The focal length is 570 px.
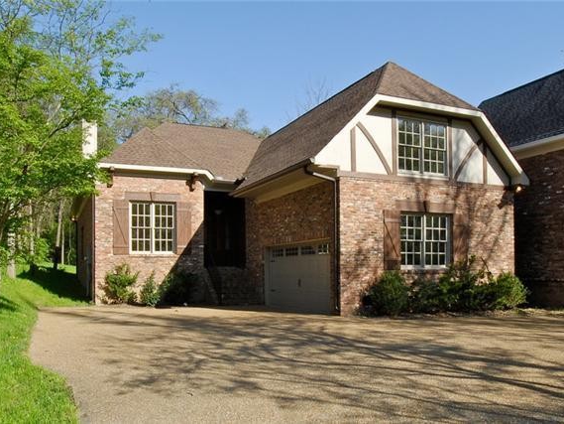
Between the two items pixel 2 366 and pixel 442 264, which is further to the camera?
pixel 442 264

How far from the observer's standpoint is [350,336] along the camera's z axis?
10830 mm

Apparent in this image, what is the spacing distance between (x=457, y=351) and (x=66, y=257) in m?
39.7

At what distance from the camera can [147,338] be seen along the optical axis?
35.7 feet

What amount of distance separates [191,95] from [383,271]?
1490 inches

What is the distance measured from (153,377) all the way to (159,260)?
37.6 ft

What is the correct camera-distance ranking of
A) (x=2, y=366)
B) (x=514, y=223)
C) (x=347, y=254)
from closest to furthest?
(x=2, y=366) → (x=347, y=254) → (x=514, y=223)

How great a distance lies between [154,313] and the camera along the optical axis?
51.9 ft

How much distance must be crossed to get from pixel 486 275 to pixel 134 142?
12.2 metres

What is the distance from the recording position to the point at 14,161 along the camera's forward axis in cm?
1091

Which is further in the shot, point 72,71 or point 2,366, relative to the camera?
point 72,71

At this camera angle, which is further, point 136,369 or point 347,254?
point 347,254

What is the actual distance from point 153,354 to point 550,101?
51.0 feet

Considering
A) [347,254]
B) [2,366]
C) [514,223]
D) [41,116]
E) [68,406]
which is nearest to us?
[68,406]

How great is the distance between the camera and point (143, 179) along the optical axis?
734 inches

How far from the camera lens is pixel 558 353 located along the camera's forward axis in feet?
29.2

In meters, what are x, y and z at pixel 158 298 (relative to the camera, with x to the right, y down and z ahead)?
(-3.88, 2.70, 17.92)

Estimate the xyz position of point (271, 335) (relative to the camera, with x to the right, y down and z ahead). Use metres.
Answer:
(-0.21, 2.41, 11.13)

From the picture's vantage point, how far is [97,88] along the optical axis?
12.2m

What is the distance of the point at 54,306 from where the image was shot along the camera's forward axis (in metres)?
17.4

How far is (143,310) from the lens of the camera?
54.7 ft

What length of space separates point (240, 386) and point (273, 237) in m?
11.4

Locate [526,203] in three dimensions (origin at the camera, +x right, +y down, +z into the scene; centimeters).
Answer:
(787, -29, 1807)
